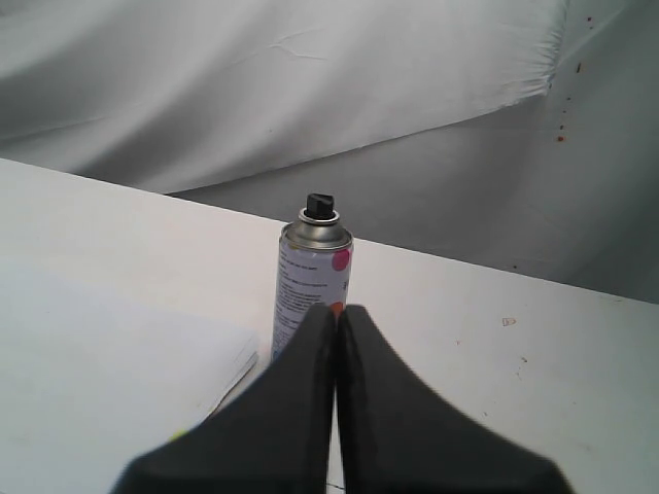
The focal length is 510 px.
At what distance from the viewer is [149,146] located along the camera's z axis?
1.081 metres

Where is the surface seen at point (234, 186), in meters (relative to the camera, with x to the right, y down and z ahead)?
(-0.200, -0.085, 1.079)

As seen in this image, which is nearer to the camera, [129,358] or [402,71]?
[129,358]

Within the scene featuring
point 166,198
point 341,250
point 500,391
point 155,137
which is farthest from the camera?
point 155,137

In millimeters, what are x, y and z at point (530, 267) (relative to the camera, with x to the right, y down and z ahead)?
(385, 77, 972)

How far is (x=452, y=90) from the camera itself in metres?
0.885

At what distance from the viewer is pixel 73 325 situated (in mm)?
470

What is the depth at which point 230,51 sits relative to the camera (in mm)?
970

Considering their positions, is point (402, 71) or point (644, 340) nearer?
point (644, 340)

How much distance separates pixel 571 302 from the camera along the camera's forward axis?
2.047ft

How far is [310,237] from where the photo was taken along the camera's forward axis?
0.388 m

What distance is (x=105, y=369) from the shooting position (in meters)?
0.420

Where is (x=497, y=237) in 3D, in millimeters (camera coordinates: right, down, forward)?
(324, 20, 974)

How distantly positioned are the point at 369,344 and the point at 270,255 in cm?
55.8

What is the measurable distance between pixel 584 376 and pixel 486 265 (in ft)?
1.697

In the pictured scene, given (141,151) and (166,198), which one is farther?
(141,151)

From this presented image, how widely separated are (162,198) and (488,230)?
23.49 inches

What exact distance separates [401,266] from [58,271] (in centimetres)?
40.7

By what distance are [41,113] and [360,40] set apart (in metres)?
0.737

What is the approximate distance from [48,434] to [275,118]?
0.738 meters

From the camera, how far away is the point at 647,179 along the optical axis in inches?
33.92

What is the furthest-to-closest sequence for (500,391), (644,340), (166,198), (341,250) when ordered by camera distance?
(166,198) > (644,340) > (500,391) > (341,250)

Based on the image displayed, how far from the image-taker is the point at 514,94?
2.749 feet
